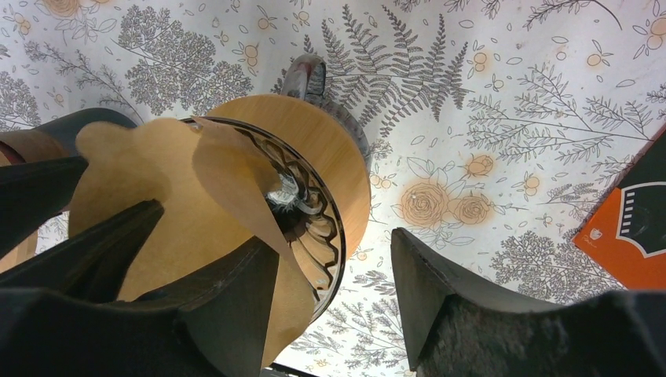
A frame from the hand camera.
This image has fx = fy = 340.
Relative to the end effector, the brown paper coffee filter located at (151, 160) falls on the left.
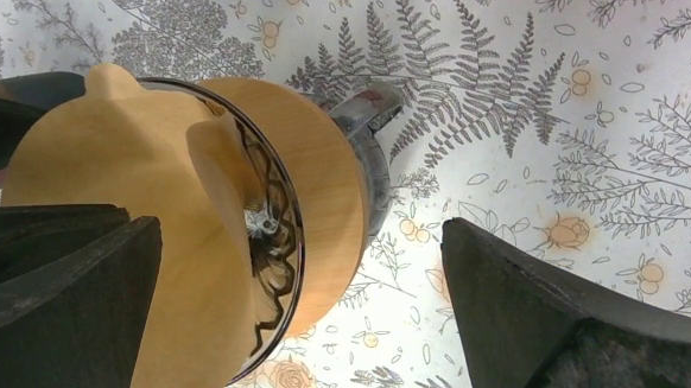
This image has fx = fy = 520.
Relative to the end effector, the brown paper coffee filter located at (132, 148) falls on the left.
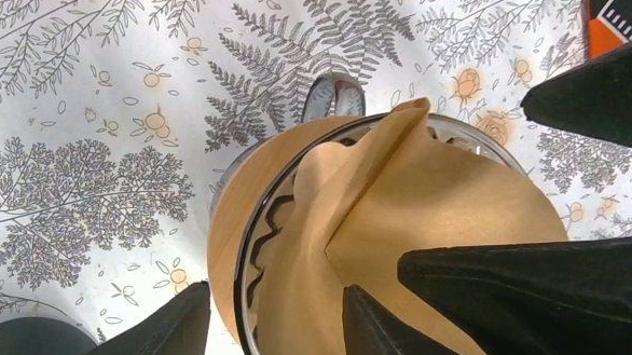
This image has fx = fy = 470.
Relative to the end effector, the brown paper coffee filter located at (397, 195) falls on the right.
